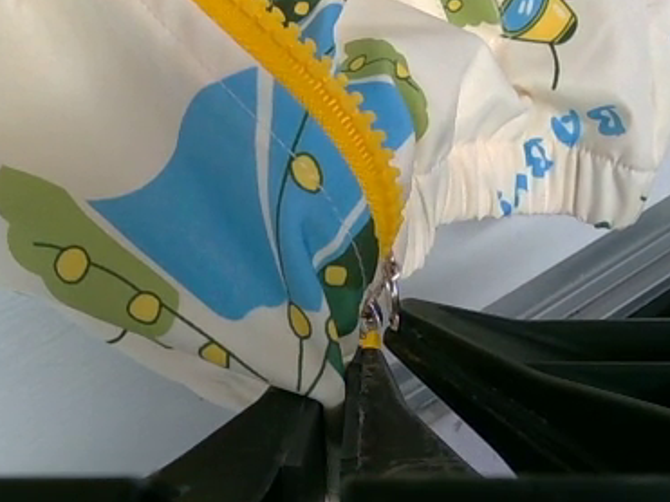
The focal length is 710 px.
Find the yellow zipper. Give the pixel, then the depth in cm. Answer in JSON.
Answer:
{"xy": [291, 60], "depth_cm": 11.0}

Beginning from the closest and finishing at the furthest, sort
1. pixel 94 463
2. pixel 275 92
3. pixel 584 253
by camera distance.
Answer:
1. pixel 275 92
2. pixel 94 463
3. pixel 584 253

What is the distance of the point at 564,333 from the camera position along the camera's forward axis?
16.4 cm

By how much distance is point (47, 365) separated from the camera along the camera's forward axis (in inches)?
10.79

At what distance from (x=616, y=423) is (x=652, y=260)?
1.049 ft

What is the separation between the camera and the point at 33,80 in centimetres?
12.8

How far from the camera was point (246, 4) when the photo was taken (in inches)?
4.39

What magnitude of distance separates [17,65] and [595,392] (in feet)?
0.39

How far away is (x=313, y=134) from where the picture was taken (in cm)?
10.9

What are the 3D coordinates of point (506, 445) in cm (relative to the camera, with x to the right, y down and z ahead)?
(3.5, 3.9, 13.9)

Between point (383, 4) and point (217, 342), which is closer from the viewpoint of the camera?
point (217, 342)

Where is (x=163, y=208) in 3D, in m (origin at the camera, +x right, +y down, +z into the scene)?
(-0.028, -0.007, 0.118)

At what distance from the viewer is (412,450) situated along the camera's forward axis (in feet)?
0.29

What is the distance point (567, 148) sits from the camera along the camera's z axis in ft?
0.79

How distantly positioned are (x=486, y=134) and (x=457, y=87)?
0.03 m

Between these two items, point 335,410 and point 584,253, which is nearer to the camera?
point 335,410

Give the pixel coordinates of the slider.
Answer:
[380, 313]

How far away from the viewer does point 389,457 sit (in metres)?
0.09

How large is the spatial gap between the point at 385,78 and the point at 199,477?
11.4 centimetres
